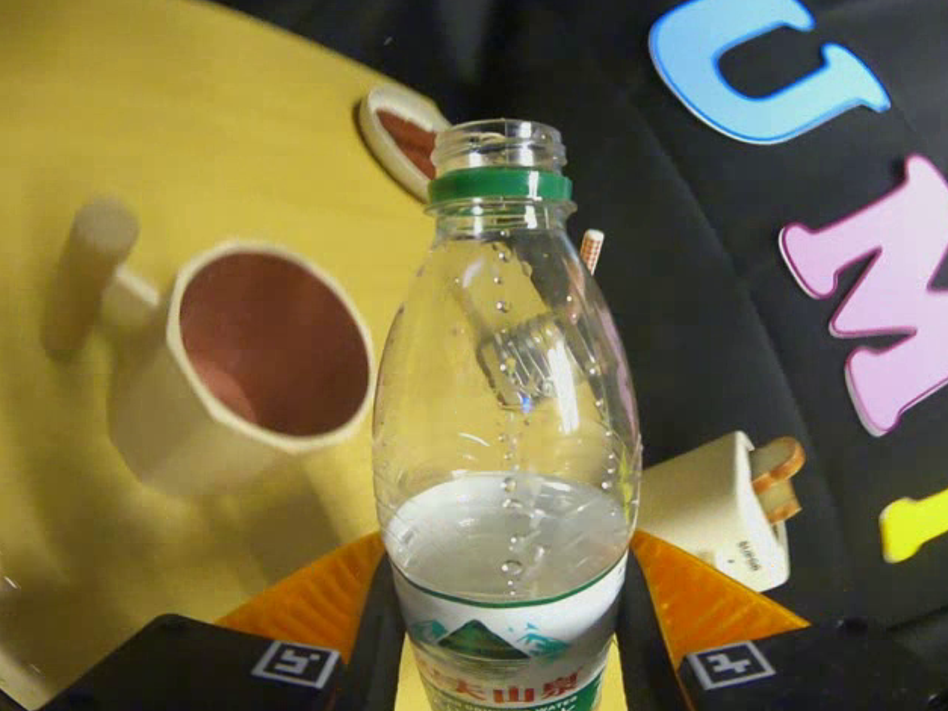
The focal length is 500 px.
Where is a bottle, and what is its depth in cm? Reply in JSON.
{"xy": [501, 413], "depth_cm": 9.3}
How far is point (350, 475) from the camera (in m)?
0.24
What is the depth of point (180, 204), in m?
0.25
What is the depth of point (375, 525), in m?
0.24
